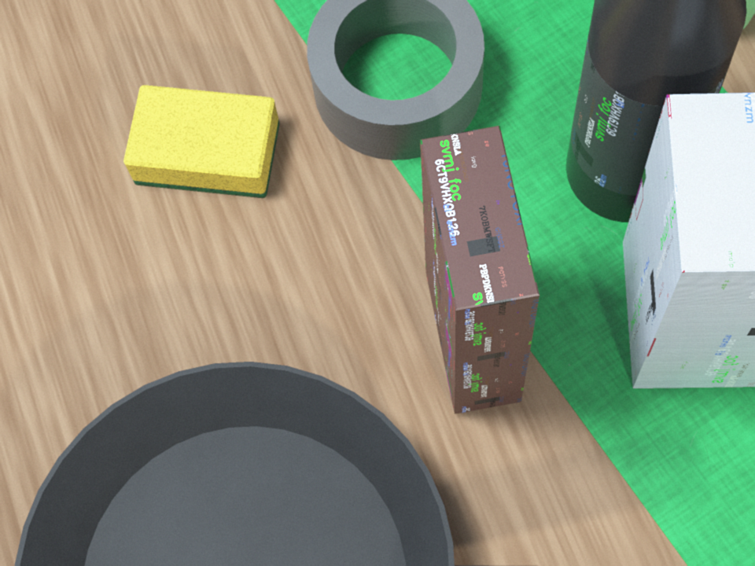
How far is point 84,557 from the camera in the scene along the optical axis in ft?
2.610

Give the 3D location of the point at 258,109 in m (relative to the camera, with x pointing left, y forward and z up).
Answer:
(0.074, 0.865, 0.108)

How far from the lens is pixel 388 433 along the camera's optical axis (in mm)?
776

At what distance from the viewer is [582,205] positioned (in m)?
0.865

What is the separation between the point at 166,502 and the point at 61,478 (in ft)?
0.210

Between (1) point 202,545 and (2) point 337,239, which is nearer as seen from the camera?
(1) point 202,545

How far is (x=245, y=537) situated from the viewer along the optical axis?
31.36 inches

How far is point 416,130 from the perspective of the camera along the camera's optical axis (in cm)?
84.7

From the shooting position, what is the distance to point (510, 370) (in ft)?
2.486

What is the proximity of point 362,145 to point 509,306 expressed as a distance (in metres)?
0.244

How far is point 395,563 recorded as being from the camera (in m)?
0.787

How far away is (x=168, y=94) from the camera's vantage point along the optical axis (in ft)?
2.859

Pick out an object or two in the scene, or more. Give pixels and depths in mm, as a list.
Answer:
- box (477, 267): 660 mm

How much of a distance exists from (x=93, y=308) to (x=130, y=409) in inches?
3.67

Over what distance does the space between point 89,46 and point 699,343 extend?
0.450 meters

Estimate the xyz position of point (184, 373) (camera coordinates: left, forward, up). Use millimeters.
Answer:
(110, 791, -52)

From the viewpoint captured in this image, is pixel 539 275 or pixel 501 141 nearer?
pixel 501 141

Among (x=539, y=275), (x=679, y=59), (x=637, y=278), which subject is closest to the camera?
(x=679, y=59)
